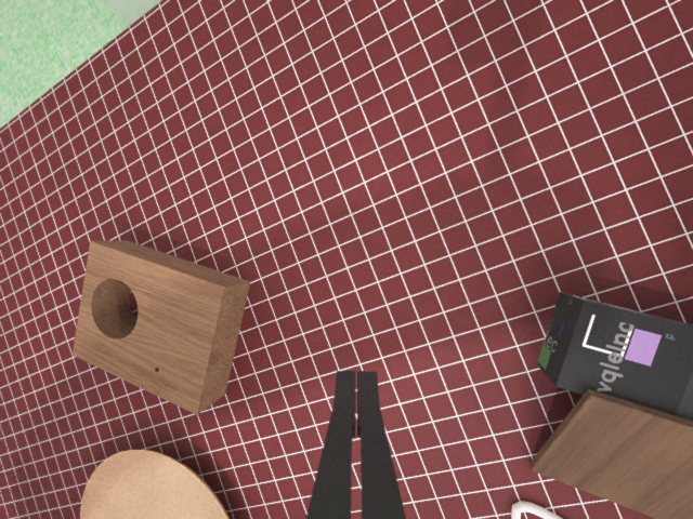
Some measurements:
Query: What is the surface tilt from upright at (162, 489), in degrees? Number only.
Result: 90
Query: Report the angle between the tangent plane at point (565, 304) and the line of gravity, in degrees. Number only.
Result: 0
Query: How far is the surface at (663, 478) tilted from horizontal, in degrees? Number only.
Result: 26
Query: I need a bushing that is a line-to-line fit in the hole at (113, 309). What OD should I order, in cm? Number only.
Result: 4.8
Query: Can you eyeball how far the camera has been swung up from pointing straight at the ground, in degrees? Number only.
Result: 15
